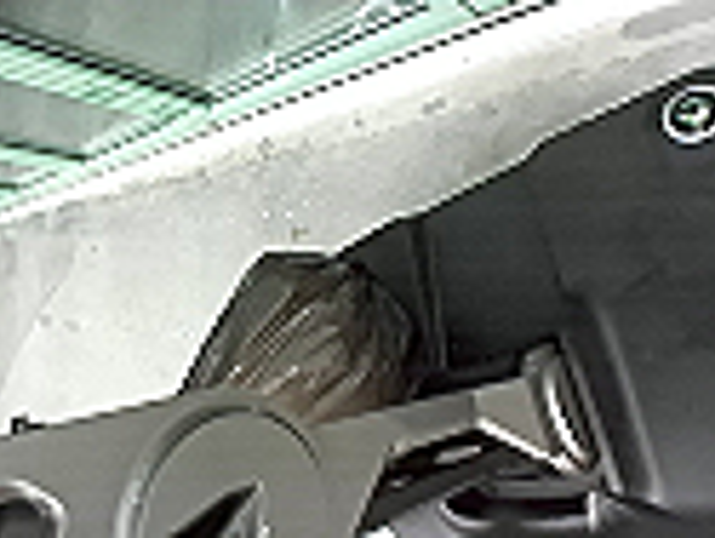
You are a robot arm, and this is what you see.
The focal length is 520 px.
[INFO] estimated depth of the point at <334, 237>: 121 centimetres
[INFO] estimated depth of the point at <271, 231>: 139 centimetres
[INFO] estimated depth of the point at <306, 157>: 130 centimetres
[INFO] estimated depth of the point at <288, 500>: 25 centimetres
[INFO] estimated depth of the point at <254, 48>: 127 centimetres
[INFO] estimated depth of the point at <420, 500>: 39 centimetres
